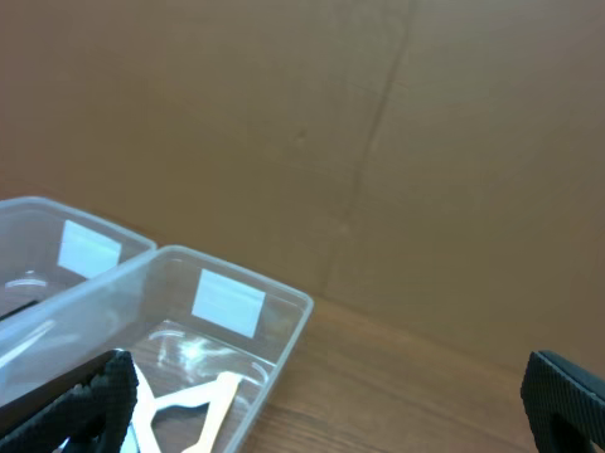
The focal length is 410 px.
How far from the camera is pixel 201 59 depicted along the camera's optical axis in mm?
635

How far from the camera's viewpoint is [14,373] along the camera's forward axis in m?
0.377

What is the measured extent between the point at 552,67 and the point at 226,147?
1.561 feet

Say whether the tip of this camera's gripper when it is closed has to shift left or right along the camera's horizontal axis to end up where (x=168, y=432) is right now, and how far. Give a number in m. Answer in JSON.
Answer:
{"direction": "left", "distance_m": 0.124}

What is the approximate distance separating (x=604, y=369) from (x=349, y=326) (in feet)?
1.243

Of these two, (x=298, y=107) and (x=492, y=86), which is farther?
(x=298, y=107)

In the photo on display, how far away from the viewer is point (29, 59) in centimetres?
72.5

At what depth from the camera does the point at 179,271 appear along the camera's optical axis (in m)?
0.492

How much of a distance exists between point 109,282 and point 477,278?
0.487 metres

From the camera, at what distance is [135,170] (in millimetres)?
721

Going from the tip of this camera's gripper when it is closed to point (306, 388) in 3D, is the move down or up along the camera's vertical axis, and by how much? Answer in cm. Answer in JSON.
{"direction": "down", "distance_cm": 15.0}

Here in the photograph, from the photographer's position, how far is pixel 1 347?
0.988 ft

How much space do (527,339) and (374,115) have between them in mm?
405

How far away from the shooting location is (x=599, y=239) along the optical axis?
21.04 inches

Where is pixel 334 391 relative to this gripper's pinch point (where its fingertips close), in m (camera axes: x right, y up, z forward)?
(0.033, -0.158, 0.378)

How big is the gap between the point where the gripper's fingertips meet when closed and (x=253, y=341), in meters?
0.414

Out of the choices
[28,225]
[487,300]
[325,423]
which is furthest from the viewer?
[487,300]

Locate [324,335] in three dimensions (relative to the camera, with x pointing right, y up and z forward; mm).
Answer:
(32, -153, 576)

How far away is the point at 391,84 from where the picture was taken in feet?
1.854

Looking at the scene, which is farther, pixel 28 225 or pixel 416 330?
pixel 416 330

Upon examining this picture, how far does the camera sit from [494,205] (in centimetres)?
56.4

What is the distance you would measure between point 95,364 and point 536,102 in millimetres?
589

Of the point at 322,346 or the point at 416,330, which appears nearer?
the point at 322,346

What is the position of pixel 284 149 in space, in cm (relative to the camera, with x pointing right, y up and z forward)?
(-2.7, 12.0, 63.3)

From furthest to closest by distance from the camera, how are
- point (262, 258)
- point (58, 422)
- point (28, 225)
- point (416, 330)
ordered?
point (262, 258)
point (416, 330)
point (28, 225)
point (58, 422)

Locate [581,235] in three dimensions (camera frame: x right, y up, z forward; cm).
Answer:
(38.5, -1.3, 54.0)

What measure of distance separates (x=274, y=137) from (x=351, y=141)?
0.120 metres
